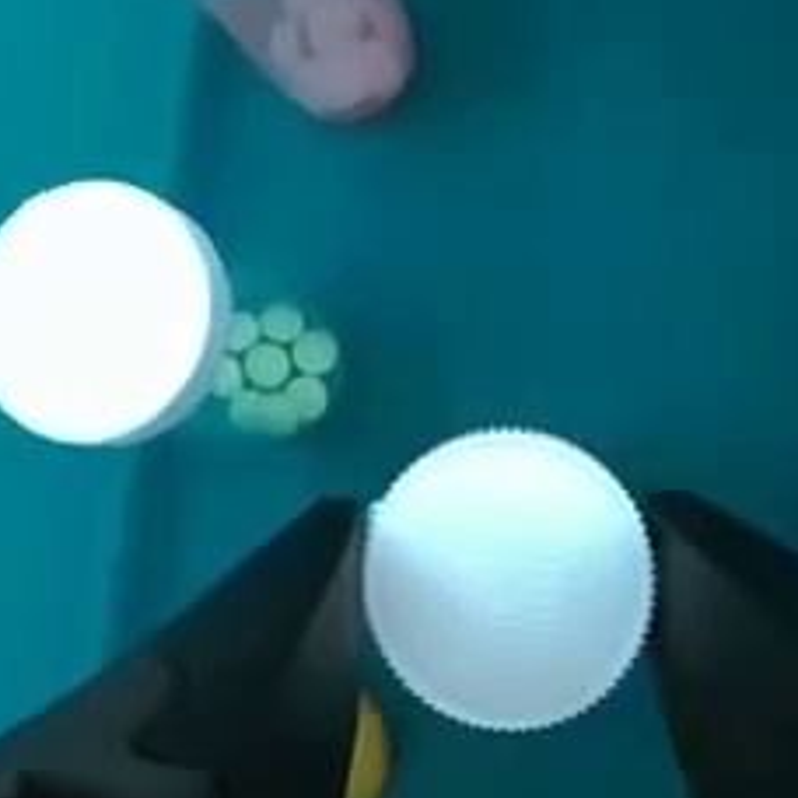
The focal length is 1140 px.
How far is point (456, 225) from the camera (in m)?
0.172
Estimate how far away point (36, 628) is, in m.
0.154
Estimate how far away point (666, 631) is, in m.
0.098
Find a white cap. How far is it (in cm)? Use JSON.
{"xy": [509, 495], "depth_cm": 10.1}
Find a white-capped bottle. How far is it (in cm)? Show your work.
Location: (509, 575)
Opposite edges: (507, 428), (507, 729)
Size in pixels = 729 − 428 = 301 px
True size ≈ 2.7 cm
Depth = focal length × true size / size in pixels = 1140 × 2.7 / 301 = 10.2 cm
